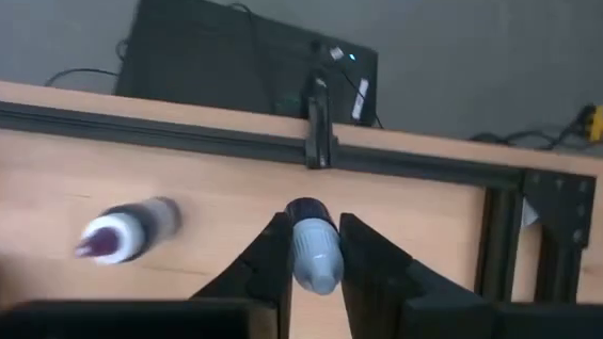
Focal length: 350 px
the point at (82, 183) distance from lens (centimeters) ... 27.2
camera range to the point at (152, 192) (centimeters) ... 27.7
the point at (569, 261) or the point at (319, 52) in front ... point at (569, 261)
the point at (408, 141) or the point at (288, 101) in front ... point at (408, 141)
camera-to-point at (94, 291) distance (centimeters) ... 27.0
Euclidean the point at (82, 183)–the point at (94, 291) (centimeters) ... 8.9
